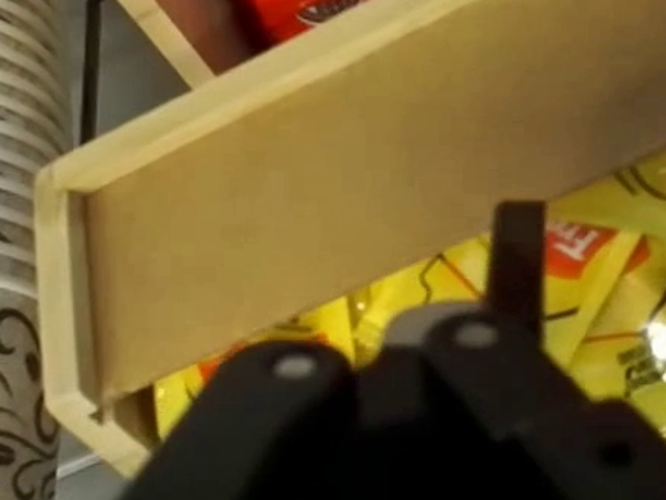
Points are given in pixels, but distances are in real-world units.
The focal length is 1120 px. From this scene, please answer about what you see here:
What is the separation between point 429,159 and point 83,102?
1.219ft

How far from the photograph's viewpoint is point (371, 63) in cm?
20.1

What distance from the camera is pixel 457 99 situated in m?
0.189

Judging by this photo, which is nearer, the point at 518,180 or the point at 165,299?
the point at 518,180

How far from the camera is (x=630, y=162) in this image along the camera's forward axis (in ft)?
0.554

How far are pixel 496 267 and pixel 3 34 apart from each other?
26.0 cm

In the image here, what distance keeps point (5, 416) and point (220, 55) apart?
107mm

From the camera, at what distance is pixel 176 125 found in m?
0.218

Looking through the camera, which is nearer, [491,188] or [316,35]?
[491,188]

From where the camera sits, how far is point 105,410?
21.5 cm

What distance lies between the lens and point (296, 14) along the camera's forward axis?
308 millimetres

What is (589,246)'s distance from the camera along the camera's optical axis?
18.2 cm

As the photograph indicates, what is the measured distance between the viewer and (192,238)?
0.697ft

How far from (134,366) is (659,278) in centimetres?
9.4

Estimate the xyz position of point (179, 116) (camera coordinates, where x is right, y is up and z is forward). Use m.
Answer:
(-0.028, 0.025, 0.218)

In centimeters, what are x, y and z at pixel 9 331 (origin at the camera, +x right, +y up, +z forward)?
(-8.3, -2.1, 31.8)

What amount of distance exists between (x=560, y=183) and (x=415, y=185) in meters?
0.027

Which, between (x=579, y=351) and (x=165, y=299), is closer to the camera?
(x=579, y=351)

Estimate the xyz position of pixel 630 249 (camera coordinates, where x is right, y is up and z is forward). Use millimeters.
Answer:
(49, 0, 179)

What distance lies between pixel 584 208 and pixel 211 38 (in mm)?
157

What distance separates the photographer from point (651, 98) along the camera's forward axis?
0.169 metres
